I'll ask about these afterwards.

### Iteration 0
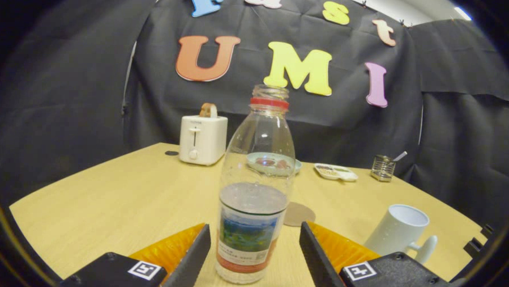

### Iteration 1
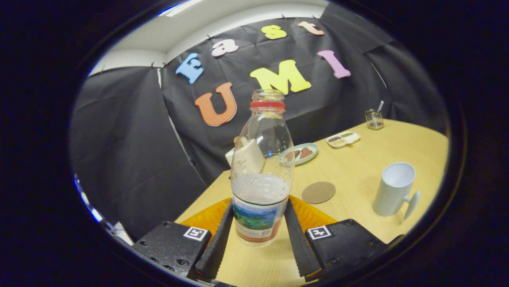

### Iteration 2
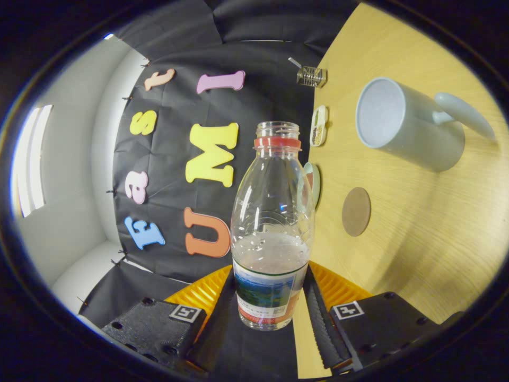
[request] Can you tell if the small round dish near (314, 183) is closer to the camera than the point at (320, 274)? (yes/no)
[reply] no
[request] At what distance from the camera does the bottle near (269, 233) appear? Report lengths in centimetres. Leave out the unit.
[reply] 9.5
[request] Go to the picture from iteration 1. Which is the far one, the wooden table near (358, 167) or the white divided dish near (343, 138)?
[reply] white divided dish
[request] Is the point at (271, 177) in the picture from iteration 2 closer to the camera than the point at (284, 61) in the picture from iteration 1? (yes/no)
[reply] yes
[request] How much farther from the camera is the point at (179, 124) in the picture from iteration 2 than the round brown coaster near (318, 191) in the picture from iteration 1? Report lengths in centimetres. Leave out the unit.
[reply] 58.3
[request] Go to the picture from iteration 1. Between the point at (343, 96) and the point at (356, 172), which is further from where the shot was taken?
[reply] point at (343, 96)
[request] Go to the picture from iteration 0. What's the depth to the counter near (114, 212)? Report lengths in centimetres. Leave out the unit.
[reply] 23.7
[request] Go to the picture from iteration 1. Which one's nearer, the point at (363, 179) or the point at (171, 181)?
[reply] point at (363, 179)
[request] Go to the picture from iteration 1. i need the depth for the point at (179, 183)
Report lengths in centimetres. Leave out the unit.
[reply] 77.0
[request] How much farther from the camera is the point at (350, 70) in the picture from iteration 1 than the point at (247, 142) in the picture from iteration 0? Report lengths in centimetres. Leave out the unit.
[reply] 49.5
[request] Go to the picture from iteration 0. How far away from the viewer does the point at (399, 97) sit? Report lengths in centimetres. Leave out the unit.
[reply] 88.5
